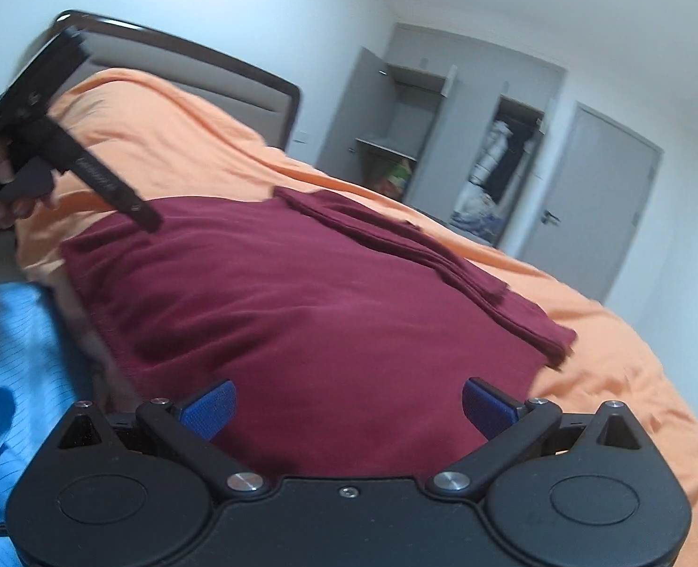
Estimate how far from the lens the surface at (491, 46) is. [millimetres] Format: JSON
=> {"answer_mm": 2539}
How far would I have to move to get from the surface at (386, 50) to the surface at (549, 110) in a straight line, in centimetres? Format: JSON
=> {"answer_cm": 173.0}
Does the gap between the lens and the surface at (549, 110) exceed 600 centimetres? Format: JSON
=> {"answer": false}
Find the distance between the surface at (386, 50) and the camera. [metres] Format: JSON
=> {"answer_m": 3.024}
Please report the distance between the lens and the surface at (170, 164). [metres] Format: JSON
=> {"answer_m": 0.448}
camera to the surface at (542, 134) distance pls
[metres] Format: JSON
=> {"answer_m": 2.431}
